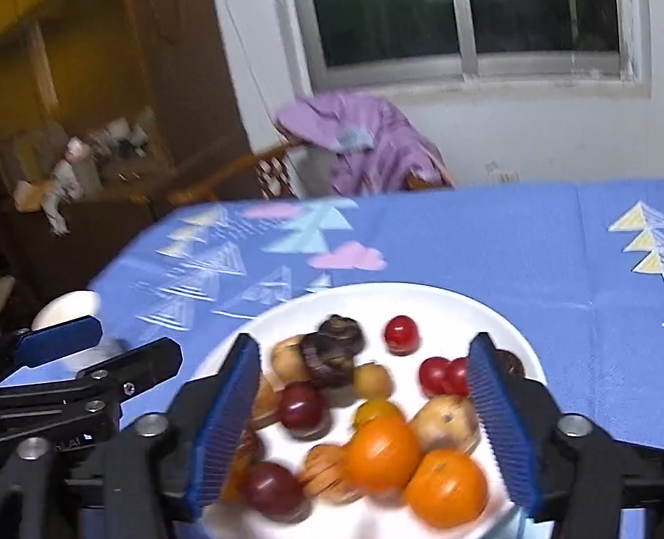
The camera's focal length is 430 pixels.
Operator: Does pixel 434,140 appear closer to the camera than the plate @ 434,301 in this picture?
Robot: nope
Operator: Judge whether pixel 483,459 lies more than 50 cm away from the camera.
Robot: nope
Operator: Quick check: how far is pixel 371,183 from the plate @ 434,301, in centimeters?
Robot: 77.6 cm
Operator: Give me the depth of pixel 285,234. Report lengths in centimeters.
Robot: 56.3 cm
